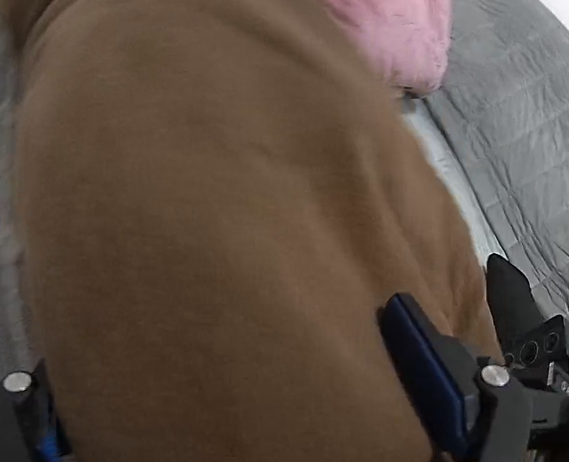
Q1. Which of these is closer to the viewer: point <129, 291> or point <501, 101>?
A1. point <129, 291>

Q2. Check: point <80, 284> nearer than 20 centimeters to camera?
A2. yes

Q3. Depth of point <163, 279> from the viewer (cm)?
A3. 7

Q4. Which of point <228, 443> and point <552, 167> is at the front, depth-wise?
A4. point <228, 443>

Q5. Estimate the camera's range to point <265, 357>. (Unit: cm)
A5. 7

